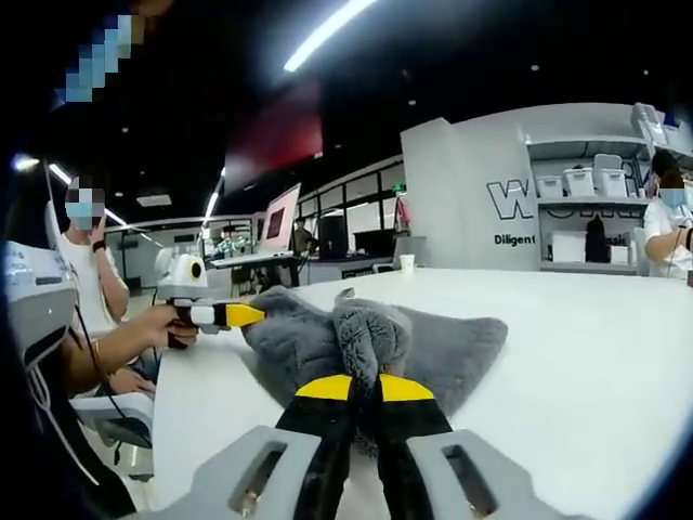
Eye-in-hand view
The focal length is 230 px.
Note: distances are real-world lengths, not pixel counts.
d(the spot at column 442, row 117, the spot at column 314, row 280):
273.3 cm
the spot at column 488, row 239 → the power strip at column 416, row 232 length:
not found
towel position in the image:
column 456, row 351
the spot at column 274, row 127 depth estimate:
71.1 cm
